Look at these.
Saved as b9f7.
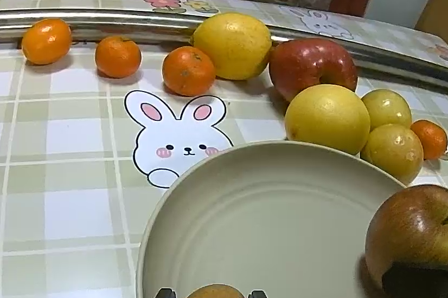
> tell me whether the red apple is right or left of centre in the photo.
right
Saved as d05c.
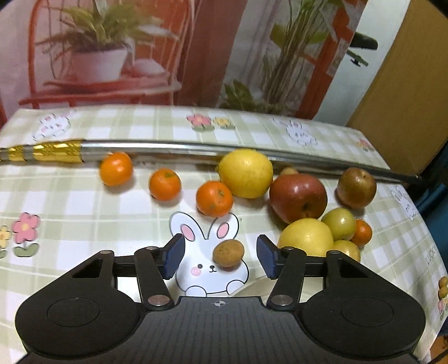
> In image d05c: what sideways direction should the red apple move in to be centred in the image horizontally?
left
